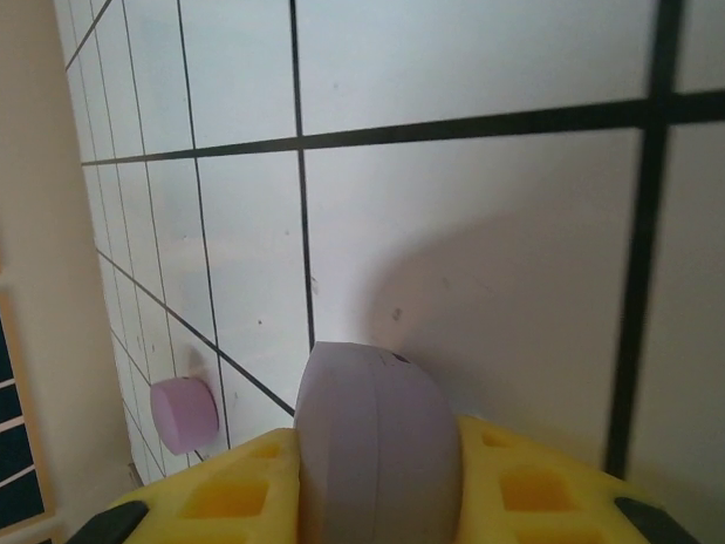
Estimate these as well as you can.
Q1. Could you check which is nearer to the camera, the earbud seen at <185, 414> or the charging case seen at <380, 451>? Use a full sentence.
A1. In the depth comparison of the earbud seen at <185, 414> and the charging case seen at <380, 451>, the closer one is the charging case.

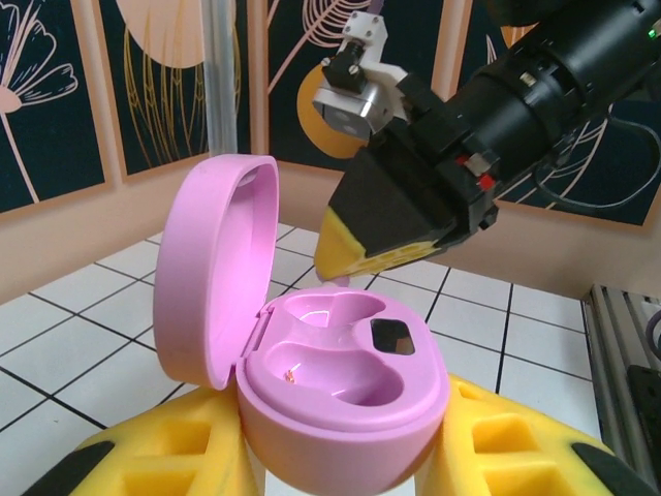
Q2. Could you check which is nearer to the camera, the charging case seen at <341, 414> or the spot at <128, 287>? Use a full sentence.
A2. In the depth comparison of the charging case seen at <341, 414> and the spot at <128, 287>, the closer one is the charging case seen at <341, 414>.

